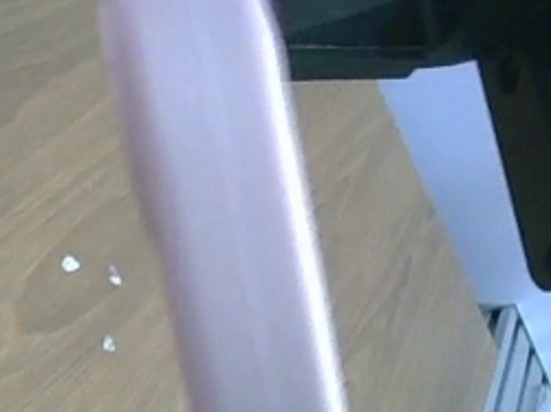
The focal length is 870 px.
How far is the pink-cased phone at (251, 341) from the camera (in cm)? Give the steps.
True span: about 1.1 cm
Endpoints: (182, 356), (331, 324)
Apparent span = sqrt((331 - 182)^2 + (356 - 324)^2) = 152 px
Depth = focal length * true span / apparent span = 870 * 1.1 / 152 = 6.3 cm
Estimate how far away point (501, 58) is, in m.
0.173
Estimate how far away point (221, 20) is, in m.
0.064
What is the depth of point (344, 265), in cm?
47.7
